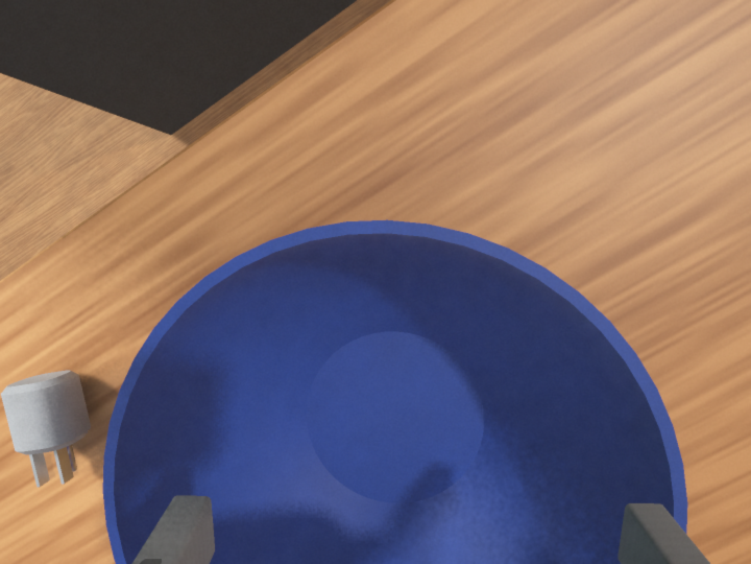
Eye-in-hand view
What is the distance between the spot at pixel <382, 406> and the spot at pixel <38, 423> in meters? 0.156 m
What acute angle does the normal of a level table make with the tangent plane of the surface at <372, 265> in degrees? 31°
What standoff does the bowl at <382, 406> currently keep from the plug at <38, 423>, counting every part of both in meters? 0.072 m
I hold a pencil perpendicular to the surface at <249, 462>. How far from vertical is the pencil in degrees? 48°
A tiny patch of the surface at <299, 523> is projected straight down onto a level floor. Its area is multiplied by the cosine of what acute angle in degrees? 47°
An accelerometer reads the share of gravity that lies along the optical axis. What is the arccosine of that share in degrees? 9°
